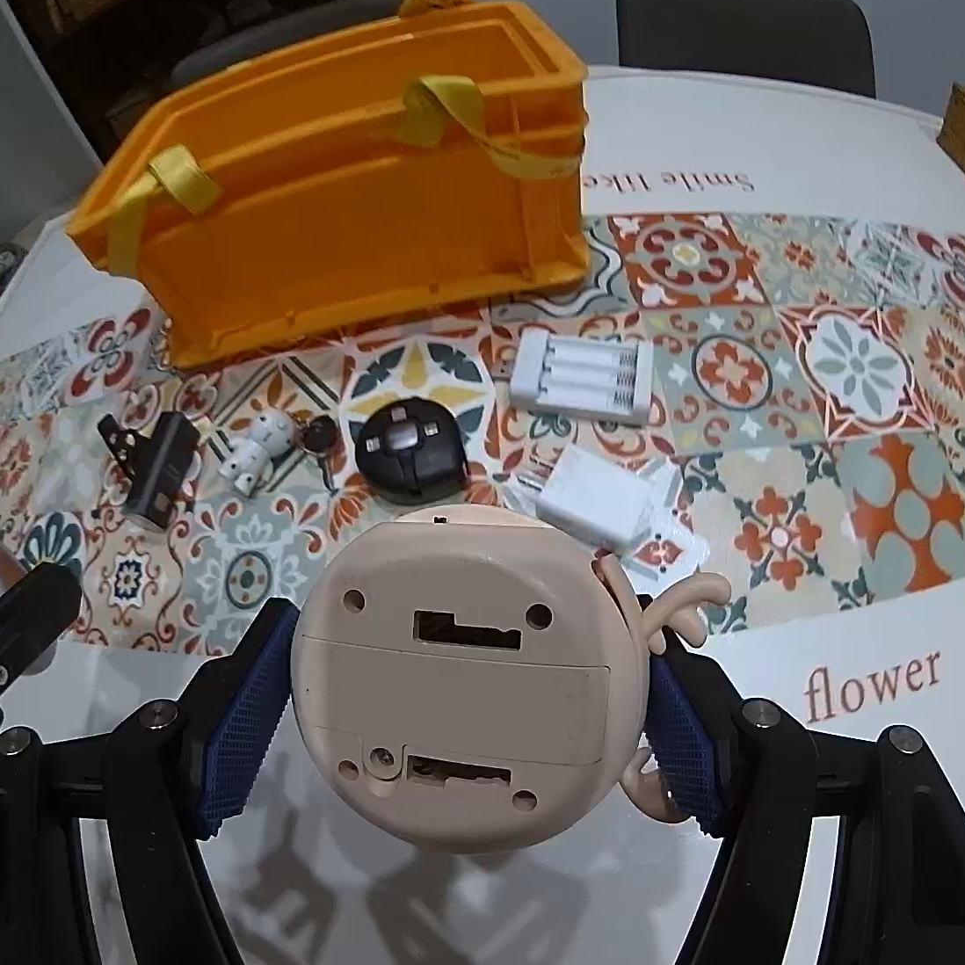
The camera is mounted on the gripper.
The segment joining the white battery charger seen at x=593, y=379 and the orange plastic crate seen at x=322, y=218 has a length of 17.1 cm.
